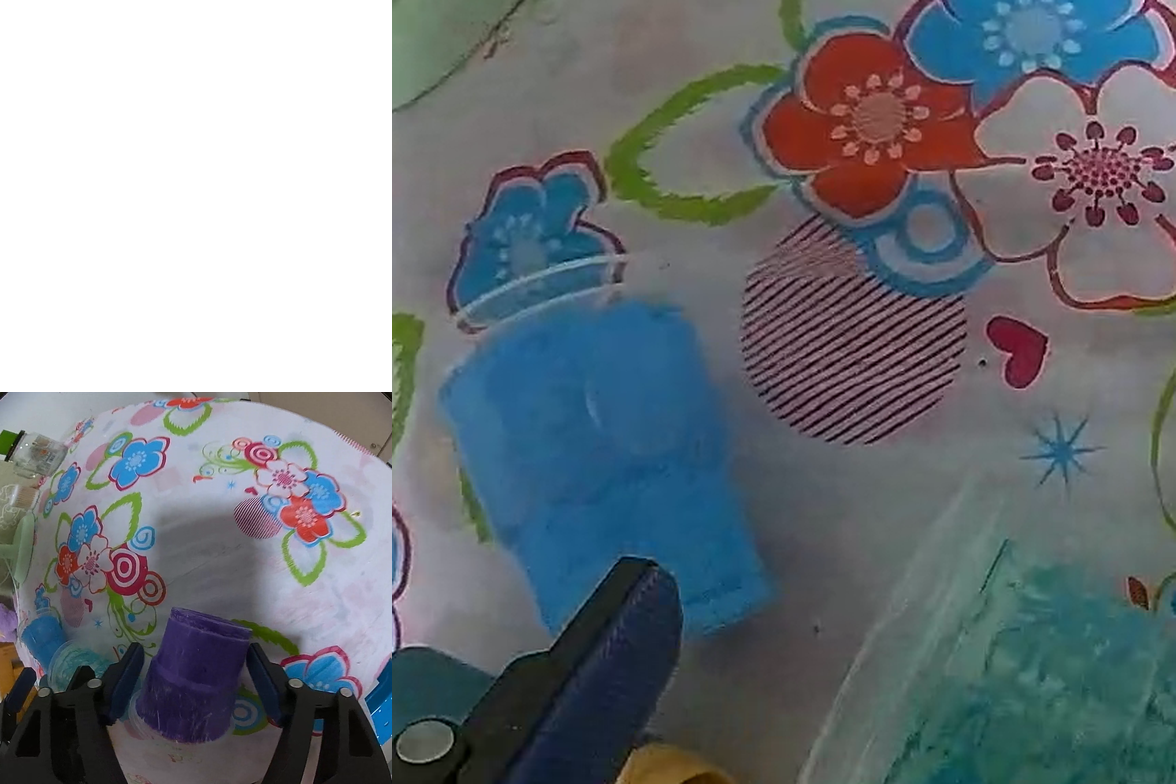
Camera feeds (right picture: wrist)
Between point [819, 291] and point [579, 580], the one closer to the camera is point [579, 580].
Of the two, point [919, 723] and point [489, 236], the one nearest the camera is point [919, 723].
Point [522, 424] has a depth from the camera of 6.8 inches.
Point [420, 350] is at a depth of 11.4 inches.
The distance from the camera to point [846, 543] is 7.9 inches.
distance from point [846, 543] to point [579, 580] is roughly 2.6 inches
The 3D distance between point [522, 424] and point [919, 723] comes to 4.0 inches.
